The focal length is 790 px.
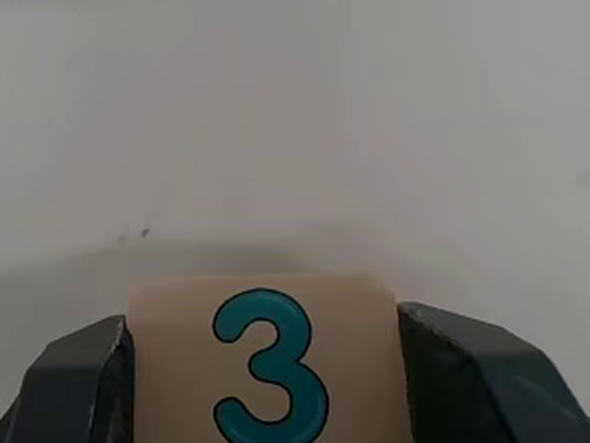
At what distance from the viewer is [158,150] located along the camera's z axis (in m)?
0.123

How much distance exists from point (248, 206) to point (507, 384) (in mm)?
59

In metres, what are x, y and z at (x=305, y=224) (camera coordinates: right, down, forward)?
(0.001, 0.000, 0.124)

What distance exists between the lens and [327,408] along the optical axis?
3.76 inches

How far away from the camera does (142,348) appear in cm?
9.5

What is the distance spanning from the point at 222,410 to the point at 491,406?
0.035 m

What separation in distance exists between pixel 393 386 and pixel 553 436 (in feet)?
0.102

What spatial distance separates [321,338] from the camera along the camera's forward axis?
98 millimetres

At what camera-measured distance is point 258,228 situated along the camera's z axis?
0.122m

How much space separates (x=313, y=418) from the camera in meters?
0.095

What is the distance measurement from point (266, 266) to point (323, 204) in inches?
0.57

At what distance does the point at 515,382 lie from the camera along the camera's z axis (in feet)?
0.243

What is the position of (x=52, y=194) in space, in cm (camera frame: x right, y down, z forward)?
(-3.7, -0.4, 11.6)

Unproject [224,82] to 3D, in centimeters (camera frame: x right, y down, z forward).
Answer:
(-1.2, -2.3, 13.0)

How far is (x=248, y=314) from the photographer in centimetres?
9.8

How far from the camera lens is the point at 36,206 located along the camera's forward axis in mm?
115
